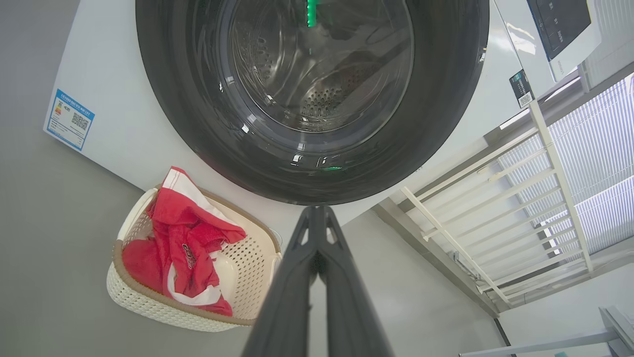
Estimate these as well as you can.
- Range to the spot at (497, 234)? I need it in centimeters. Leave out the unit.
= 174.4
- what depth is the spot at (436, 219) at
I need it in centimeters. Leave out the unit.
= 175.5
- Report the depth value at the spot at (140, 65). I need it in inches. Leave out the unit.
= 14.2
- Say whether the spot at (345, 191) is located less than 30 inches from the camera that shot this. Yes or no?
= Yes
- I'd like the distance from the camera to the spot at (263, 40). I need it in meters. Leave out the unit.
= 0.386
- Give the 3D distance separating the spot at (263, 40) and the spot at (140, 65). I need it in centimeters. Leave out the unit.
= 19.4
